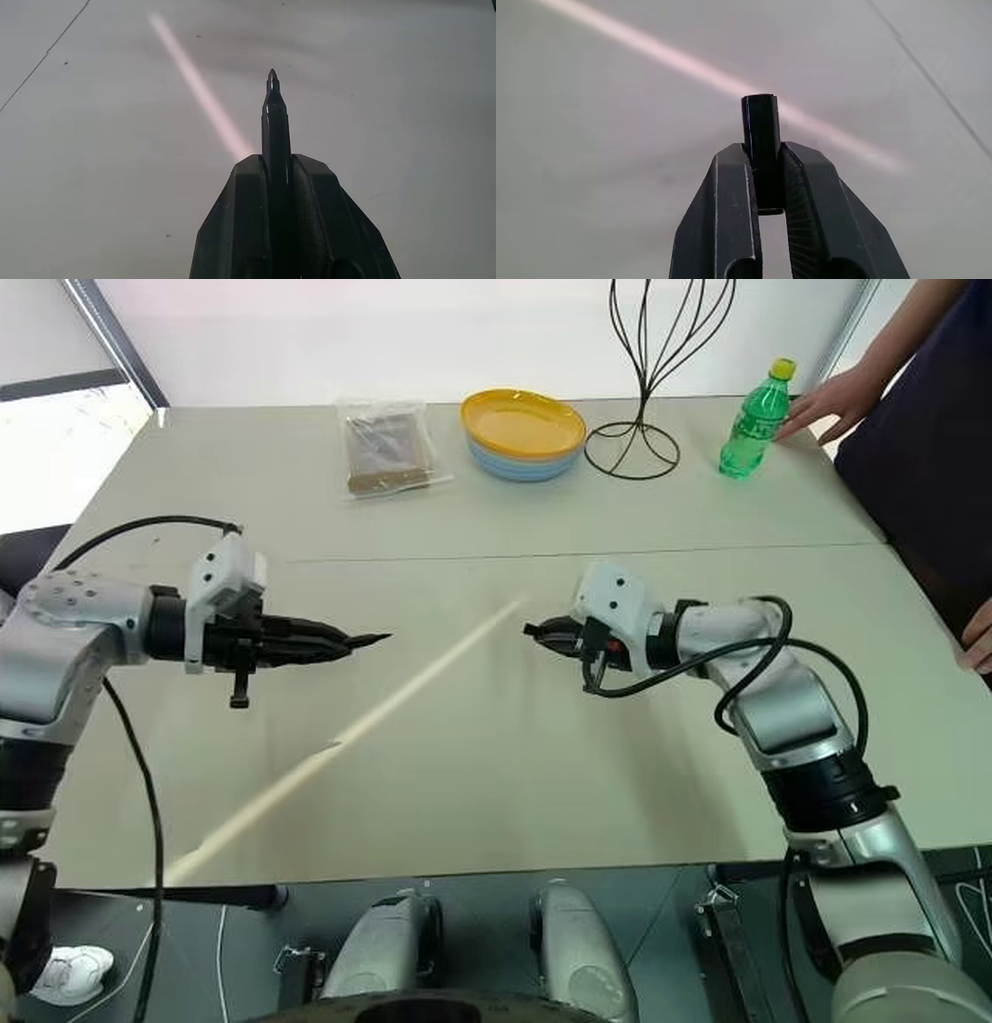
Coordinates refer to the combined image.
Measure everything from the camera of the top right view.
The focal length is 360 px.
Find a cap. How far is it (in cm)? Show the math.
Position in the image: (761, 134)
Endpoints: (758, 94), (768, 209)
Size in the image = sqrt((768 - 758)^2 + (209 - 94)^2) = 115 px
Physical size ≈ 3.3 cm
Depth = focal length * physical size / size in the image = 360 * 3.3 / 115 = 10.3 cm
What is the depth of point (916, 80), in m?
0.267
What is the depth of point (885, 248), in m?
0.063
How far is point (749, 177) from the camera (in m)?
0.077
